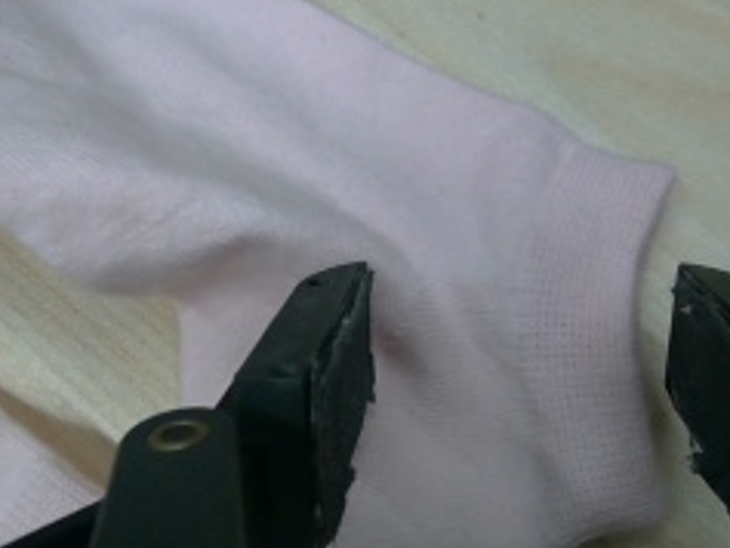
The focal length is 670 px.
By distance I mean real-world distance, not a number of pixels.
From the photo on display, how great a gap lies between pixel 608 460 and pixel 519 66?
76mm

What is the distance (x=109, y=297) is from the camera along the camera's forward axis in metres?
0.129

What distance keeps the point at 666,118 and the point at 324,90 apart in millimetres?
67

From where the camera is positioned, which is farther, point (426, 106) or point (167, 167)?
point (426, 106)

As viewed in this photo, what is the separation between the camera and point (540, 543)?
106 mm

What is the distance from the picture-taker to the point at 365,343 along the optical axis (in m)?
0.094

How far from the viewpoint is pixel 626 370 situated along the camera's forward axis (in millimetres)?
110

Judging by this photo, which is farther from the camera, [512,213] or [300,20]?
[300,20]

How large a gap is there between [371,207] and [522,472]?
5.3 centimetres

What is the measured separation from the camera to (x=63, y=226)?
11.8 cm

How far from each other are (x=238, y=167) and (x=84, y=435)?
54 millimetres

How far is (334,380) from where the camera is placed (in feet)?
0.253

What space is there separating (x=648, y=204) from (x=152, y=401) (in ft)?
0.313

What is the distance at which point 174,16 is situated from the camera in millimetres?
141

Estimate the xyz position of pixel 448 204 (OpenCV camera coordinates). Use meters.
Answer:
(0.014, -0.011, 0.110)

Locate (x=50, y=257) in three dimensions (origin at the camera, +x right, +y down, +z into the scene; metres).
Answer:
(-0.054, -0.003, 0.126)

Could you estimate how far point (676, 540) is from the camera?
104 mm

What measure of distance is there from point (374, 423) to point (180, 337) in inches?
1.59

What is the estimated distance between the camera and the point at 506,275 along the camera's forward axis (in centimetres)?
10.2

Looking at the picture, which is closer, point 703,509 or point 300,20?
point 703,509

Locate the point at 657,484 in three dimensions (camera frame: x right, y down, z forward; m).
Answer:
(0.049, 0.035, 0.106)
